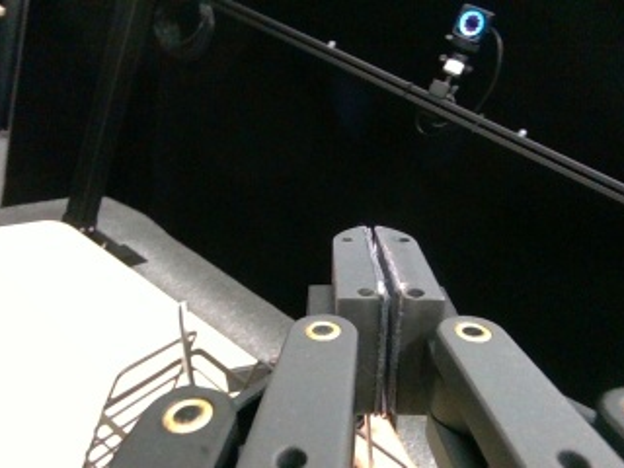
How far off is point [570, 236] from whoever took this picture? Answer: approx. 1.050m
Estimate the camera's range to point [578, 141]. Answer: approx. 1.006m
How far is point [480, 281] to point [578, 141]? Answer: approx. 0.440m
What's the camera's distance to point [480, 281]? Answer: approx. 1.179m
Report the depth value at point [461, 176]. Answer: approx. 1.141m
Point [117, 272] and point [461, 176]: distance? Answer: approx. 0.908m
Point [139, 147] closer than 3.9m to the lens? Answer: yes
